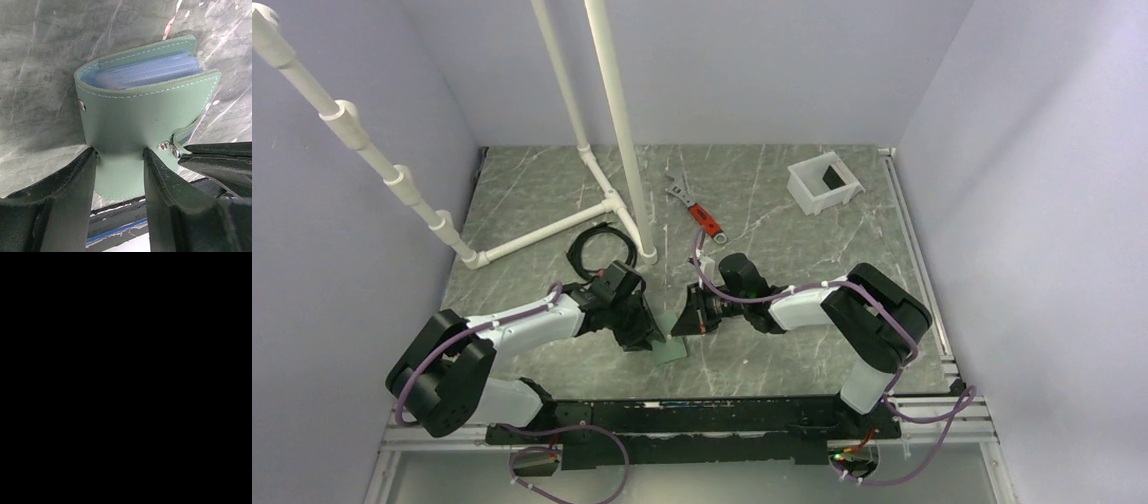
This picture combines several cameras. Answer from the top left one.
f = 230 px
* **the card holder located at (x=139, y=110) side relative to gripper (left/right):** right
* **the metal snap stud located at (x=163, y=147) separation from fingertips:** 2.8 cm
